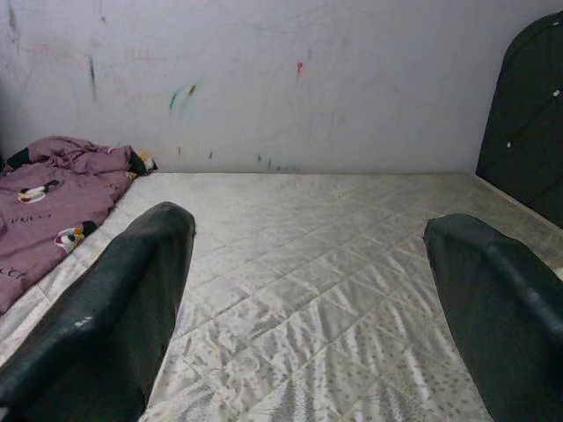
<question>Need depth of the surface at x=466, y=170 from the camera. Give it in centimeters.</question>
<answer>Its depth is about 140.3 centimetres.</answer>
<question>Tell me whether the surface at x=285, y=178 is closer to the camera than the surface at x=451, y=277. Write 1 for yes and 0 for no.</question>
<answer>0</answer>
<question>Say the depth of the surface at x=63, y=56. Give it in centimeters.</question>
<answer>Around 123.5 centimetres.</answer>
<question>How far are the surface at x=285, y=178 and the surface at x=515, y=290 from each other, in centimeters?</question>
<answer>I'd say 127.6 centimetres.</answer>
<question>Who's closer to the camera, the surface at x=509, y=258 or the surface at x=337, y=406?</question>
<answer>It's the surface at x=509, y=258.</answer>
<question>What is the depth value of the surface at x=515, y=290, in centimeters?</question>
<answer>It's 6.7 centimetres away.</answer>
